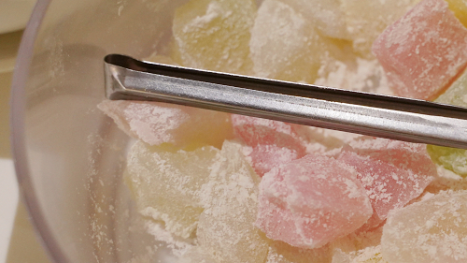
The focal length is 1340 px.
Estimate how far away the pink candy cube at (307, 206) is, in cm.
43.2
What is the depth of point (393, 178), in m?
0.43
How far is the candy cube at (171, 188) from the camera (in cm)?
45.1
